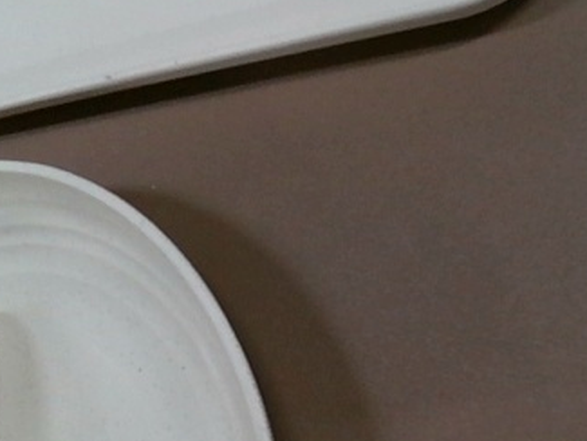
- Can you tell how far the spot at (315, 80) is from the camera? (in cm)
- Depth: 19.2 cm.
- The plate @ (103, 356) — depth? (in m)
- Close to 0.191 m.
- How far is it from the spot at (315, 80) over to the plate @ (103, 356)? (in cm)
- Roughly 9.4 cm in a straight line.
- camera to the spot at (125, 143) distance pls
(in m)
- It's roughly 0.213 m from the lens.
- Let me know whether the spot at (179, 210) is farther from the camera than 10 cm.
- yes
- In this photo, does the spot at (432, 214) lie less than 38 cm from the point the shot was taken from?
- yes
